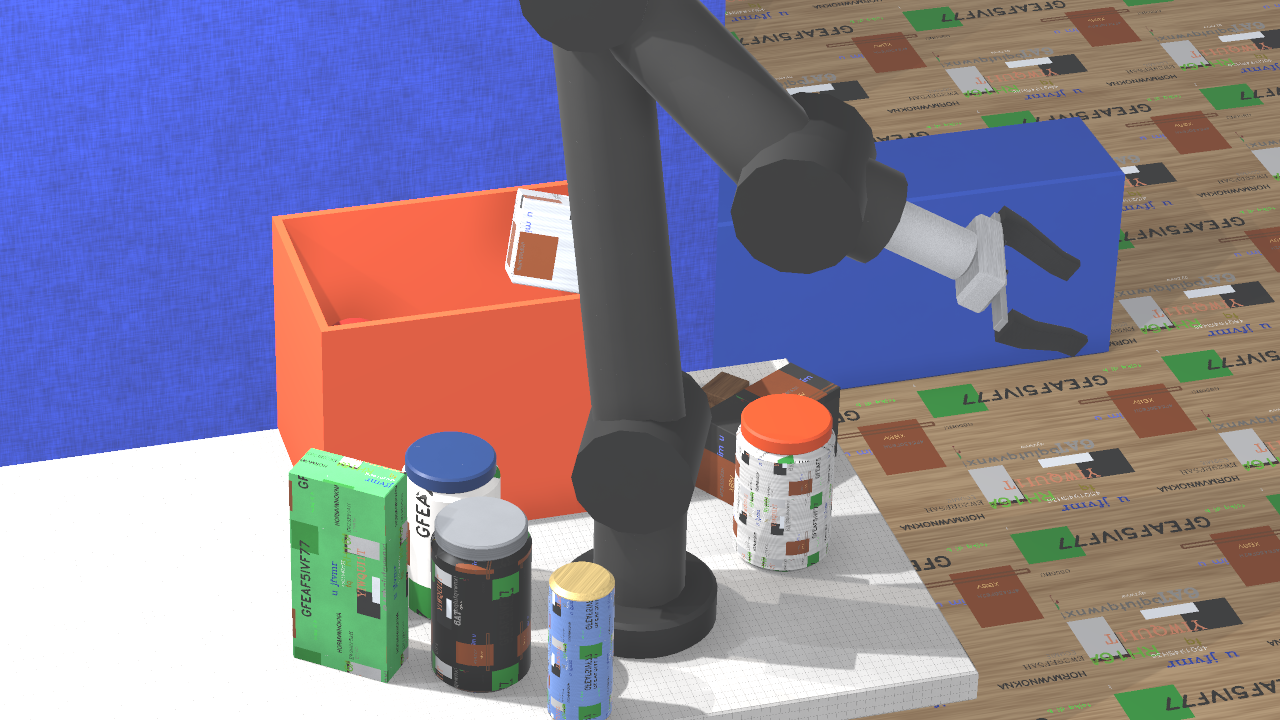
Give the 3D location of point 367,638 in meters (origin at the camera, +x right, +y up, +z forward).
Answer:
(-0.224, -0.229, 3.467)

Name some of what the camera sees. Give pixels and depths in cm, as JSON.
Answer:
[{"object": "can", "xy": [580, 642], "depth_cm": 338.6}]

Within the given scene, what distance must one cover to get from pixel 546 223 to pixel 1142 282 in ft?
7.484

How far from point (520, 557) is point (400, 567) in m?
0.105

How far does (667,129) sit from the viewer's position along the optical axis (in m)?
4.064

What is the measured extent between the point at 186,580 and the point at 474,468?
29.0cm

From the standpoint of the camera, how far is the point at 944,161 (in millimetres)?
5474

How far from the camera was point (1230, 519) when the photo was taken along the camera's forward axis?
5276mm

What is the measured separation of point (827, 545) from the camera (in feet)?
11.955

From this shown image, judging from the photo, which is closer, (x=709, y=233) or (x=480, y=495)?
(x=480, y=495)

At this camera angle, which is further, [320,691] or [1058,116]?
[1058,116]

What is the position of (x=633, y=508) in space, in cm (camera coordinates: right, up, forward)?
(-0.5, -12.1, 345.0)

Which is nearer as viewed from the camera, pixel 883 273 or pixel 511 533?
pixel 511 533

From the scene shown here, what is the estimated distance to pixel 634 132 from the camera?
3.296 meters

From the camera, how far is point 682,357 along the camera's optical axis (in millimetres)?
4207

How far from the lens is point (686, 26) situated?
127.00 inches

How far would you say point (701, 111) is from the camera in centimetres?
323.1

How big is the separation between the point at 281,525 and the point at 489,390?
0.750 ft
